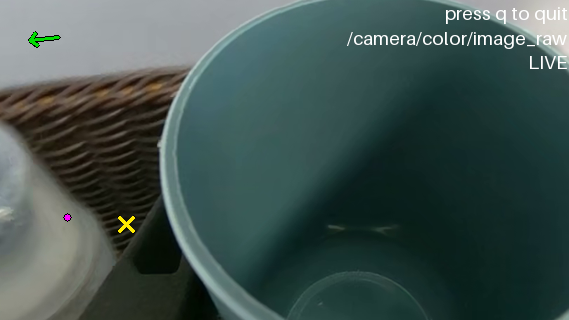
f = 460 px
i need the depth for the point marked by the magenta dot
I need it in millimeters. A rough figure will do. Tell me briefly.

Maybe 125 mm.

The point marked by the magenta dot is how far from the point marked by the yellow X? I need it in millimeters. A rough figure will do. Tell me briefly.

Approximately 126 mm.

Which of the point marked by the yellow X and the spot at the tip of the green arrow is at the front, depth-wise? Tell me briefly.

the spot at the tip of the green arrow

